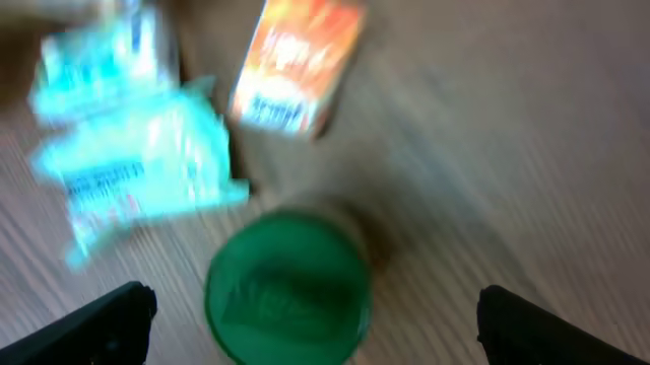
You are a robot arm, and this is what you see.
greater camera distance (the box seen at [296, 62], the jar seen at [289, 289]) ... the box
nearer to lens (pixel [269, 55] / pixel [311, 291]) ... pixel [311, 291]
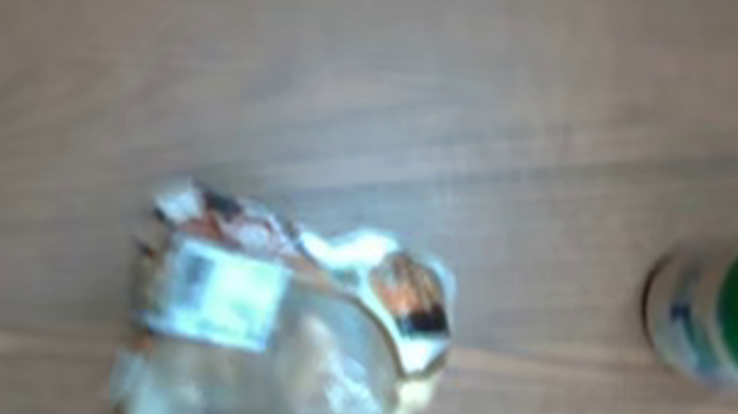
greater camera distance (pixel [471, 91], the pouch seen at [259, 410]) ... pixel [471, 91]
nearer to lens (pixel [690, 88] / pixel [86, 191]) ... pixel [86, 191]
